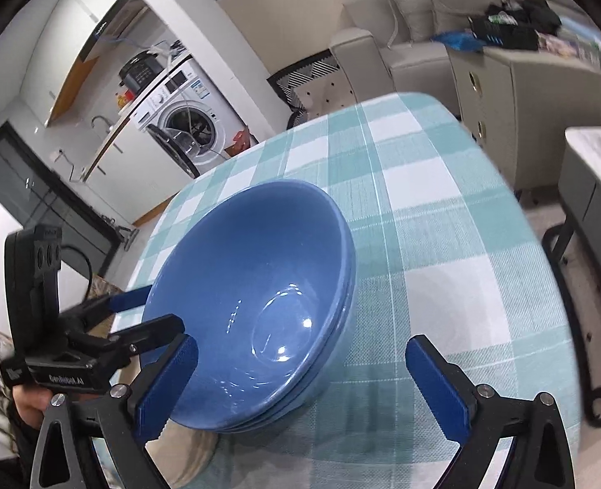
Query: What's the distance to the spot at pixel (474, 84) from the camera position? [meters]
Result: 0.487
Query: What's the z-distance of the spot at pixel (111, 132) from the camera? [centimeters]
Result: 140.1
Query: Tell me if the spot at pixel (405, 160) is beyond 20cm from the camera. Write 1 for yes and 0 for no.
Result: 1
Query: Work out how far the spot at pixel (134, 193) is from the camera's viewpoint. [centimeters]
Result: 192.8
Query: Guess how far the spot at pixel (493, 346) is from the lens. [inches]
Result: 5.0
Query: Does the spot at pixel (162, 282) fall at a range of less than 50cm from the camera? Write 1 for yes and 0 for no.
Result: 1
